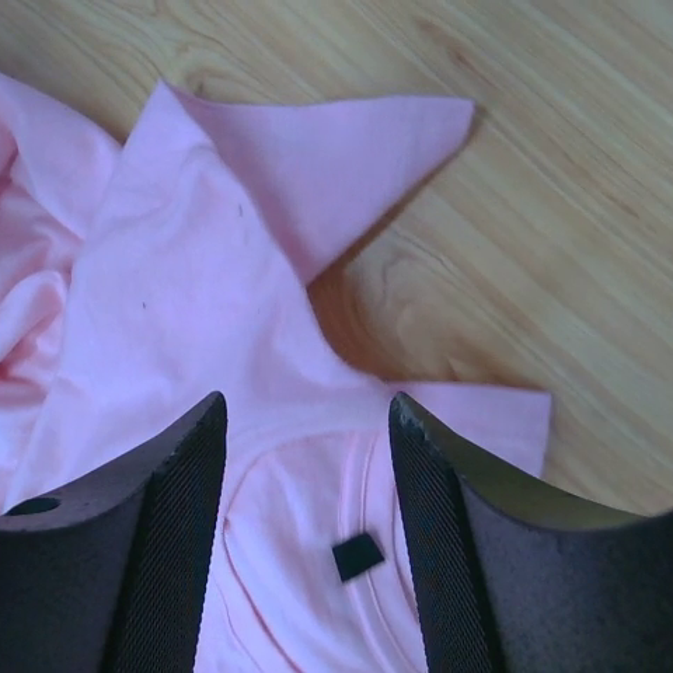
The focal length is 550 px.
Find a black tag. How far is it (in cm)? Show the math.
Location: (356, 554)
Edge pixels: (337, 565), (376, 545)
Span in pixels = √((376 − 337)² + (565 − 545)²) = 44 px
Physical span ≈ 1.9 cm
Distance from the camera = focal length × physical span / span in pixels = 550 × 1.9 / 44 = 23.8 cm
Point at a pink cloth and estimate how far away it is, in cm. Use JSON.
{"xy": [73, 283], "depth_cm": 22.6}
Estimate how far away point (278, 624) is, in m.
0.24
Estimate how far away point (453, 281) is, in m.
0.21
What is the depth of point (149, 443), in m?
0.11
